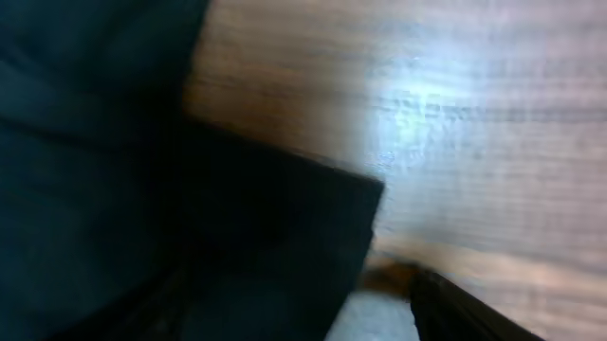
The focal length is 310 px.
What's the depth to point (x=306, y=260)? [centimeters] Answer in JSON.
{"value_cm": 9.4}
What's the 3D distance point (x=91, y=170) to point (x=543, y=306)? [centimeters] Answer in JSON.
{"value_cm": 14.8}
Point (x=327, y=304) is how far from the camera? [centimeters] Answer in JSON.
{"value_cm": 9.7}
